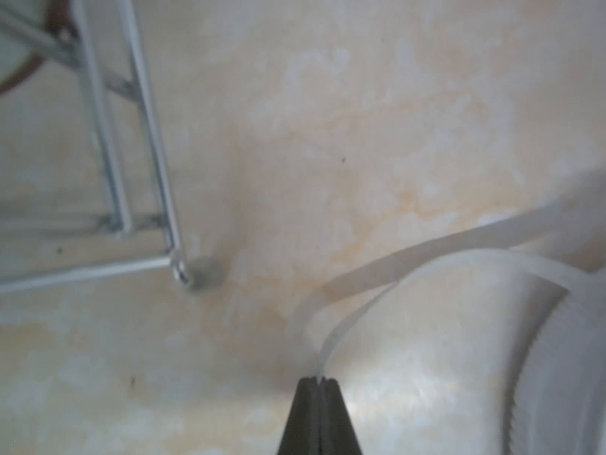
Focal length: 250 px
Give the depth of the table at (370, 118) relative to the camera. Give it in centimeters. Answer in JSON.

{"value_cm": 9.3}

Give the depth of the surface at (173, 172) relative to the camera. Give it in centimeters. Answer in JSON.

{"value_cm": 9.5}

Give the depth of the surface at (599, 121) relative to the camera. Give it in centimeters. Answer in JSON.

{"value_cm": 9.1}

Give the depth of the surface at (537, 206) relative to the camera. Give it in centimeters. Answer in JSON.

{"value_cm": 9.3}

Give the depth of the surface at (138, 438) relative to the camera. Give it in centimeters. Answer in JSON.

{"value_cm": 10.1}

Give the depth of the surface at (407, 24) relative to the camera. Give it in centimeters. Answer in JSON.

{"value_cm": 9.1}

